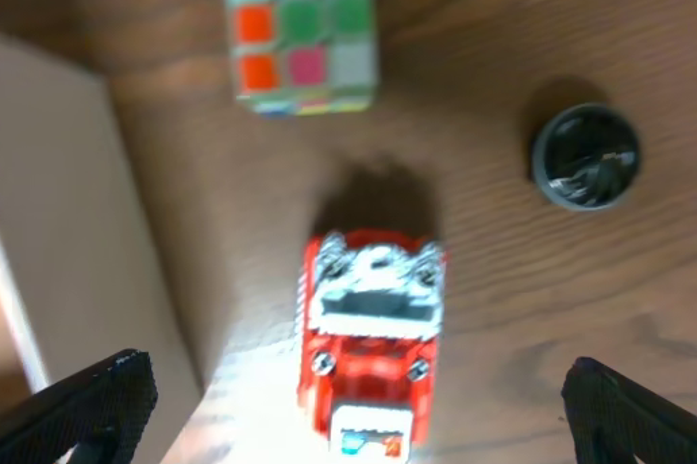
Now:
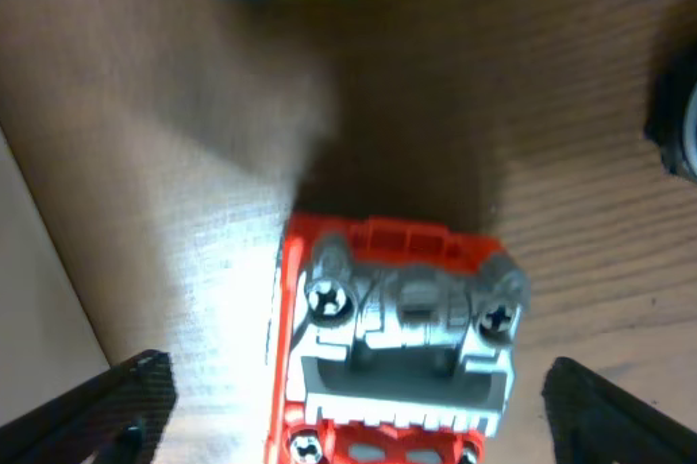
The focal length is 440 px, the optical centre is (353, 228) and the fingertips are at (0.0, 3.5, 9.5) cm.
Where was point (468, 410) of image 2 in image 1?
[410, 327]
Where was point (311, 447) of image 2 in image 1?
[324, 361]
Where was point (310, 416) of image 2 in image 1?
[323, 340]
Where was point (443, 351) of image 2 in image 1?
[398, 297]
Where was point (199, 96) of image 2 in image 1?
[253, 173]
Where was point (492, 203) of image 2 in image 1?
[436, 227]
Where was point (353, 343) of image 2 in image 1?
[344, 293]
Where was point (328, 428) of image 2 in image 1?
[334, 344]
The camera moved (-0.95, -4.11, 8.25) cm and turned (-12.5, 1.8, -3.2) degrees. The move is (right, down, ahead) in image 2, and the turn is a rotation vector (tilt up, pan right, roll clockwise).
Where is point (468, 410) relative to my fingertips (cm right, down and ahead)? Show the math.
Match in image 1: (410, 327)
Lens distortion: small
With the camera's turn undone = (410, 327) rotated by (12.5, -1.8, 3.2) degrees = (392, 232)
Disparity in y = 232 − 410 = -178 px
Pixels from centre = 232 − 228 = 4 px
Depth = (focal length × move down − pixels from centre × move ahead) / disparity = (440 × (-4.11) − 4 × 8.25) / (-178) = (-1808.4 − 33) / (-178) = -1841.4 / (-178) = 10.3 cm
Right of the camera = (x − centre x) × depth / focal length = (468 − 353) × 10.3 / 440 = 2.7 cm
Down from the camera = (y − centre y) × depth / focal length = (410 − 228) × 10.3 / 440 = 4.3 cm
From the fingertips = (right, down, depth) − fingertips = (2.7, 4.3, 10.3) − (0.0, 3.5, 9.5) = (2.7, 0.8, 0.8) cm
Would the fingertips close on that exact spot? maybe
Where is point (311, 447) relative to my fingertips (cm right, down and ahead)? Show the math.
Match in image 1: (324, 361)
Lens distortion: small
With the camera's turn undone = (324, 361) rotated by (12.5, -1.8, 3.2) degrees = (307, 259)
Disparity in y = 259 − 447 = -188 px
Pixels from centre = 259 − 228 = 31 px
Depth = (focal length × move down − pixels from centre × move ahead) / disparity = (440 × (-4.11) − 31 × 8.25) / (-188) = (-1808.4 − 255.75) / (-188) = -2064.15 / (-188) = 11.0 cm
Right of the camera = (x − centre x) × depth / focal length = (311 − 353) × 11.0 / 440 = -1.1 cm
Down from the camera = (y − centre y) × depth / focal length = (447 − 228) × 11.0 / 440 = 5.5 cm
From the fingertips = (right, down, depth) − fingertips = (-1.1, 5.5, 11.0) − (0.0, 3.5, 9.5) = (-1.1, 2.0, 1.5) cm
Would the fingertips close on that exact spot? no
